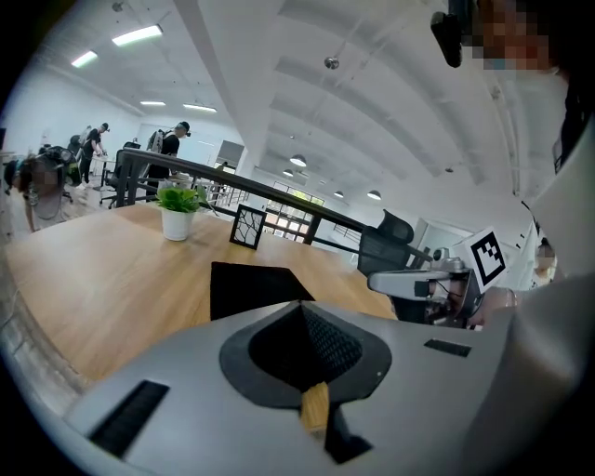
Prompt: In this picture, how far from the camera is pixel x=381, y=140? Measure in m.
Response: As far as I can tell, pixel x=381, y=140 is 3.11 meters from the camera.

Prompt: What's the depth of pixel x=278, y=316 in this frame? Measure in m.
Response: Pixel x=278, y=316 appears at a camera distance of 0.09 meters.

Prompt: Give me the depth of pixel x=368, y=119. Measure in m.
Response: From the viewpoint of this photo, pixel x=368, y=119 is 2.62 meters away.

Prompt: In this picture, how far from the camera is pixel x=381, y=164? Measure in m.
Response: Along the camera's viewing axis, pixel x=381, y=164 is 4.05 meters out.

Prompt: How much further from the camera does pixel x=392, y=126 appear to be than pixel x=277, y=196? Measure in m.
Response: Along the depth axis, pixel x=392, y=126 lies beyond pixel x=277, y=196 by 1.63 meters.

